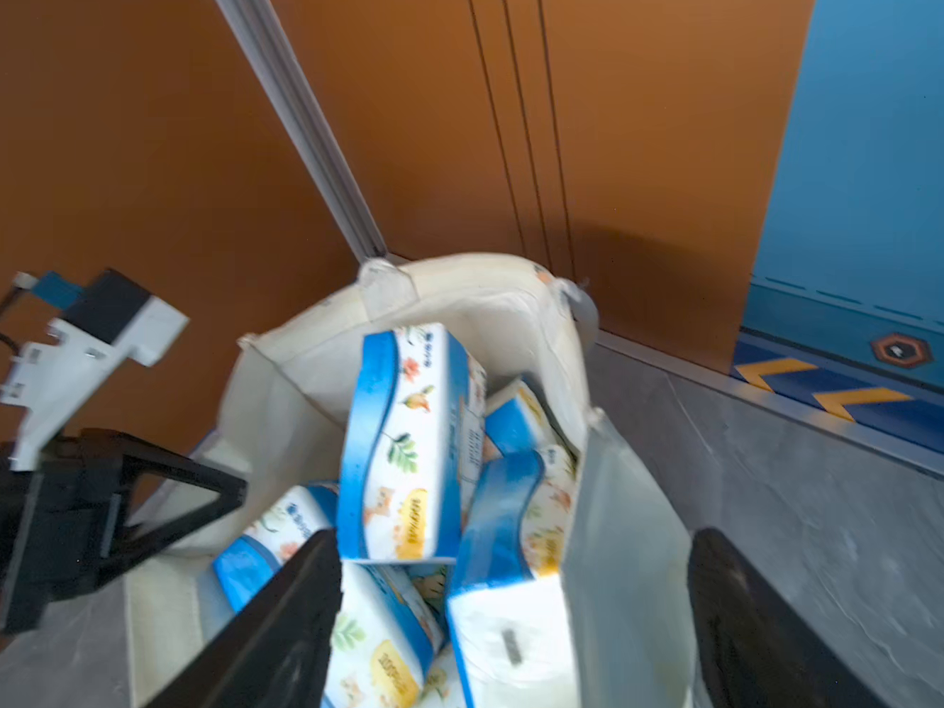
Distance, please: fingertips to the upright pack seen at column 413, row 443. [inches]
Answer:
about 8.1 inches
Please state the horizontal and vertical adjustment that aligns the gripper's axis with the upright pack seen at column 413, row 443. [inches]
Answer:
2.5 inches to the left, 4.7 inches down
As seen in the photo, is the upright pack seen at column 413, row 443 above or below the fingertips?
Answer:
above
